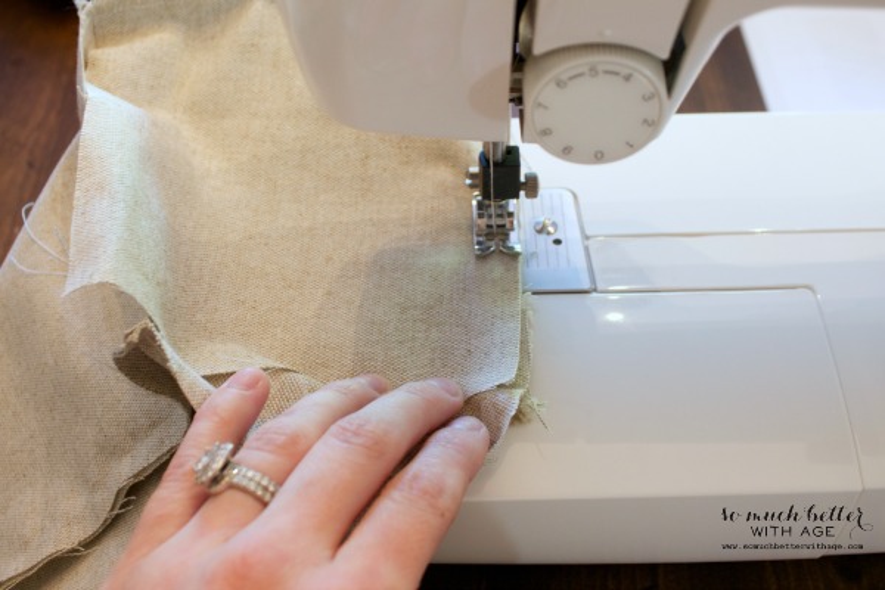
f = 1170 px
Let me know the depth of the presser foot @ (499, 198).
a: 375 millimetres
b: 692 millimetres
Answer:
a
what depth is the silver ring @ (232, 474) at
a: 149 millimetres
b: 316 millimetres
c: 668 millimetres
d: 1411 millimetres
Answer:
b
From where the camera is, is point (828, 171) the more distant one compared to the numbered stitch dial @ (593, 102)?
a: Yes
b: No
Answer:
a
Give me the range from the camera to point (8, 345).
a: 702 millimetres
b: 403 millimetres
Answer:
b
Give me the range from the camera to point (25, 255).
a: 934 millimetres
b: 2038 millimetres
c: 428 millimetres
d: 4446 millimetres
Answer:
c
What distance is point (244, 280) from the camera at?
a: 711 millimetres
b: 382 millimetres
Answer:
b
